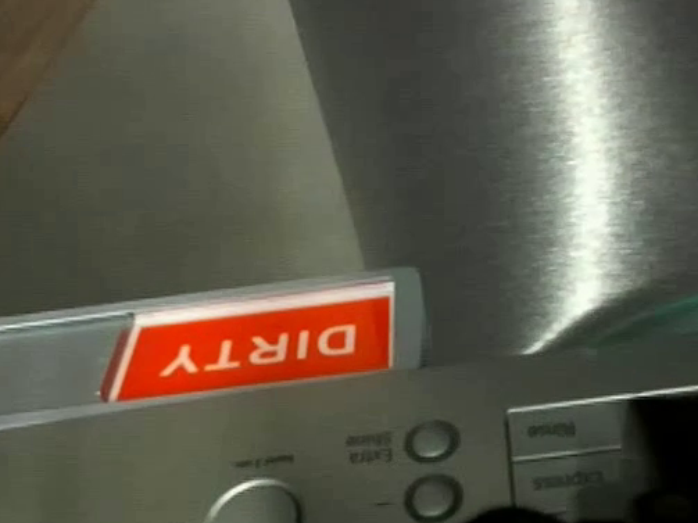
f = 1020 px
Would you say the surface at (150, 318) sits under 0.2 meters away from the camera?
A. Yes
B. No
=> B
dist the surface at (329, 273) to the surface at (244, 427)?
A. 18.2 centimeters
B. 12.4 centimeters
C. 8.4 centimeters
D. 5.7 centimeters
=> C
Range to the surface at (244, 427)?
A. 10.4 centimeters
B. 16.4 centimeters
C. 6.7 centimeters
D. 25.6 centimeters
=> D
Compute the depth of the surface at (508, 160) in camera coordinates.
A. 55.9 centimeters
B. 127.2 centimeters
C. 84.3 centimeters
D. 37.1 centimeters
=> D
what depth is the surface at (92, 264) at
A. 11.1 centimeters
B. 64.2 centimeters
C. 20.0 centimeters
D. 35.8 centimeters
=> D
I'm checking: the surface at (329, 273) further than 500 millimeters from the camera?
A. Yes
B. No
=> B
